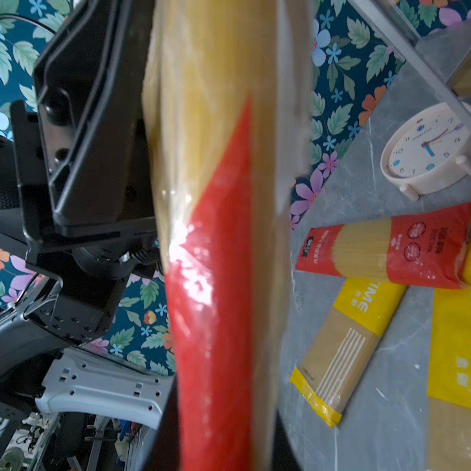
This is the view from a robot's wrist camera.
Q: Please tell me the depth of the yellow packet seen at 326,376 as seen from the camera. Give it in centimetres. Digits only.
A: 35.6
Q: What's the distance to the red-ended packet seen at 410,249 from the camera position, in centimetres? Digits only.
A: 30.1
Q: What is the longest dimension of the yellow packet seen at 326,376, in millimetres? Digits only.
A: 181
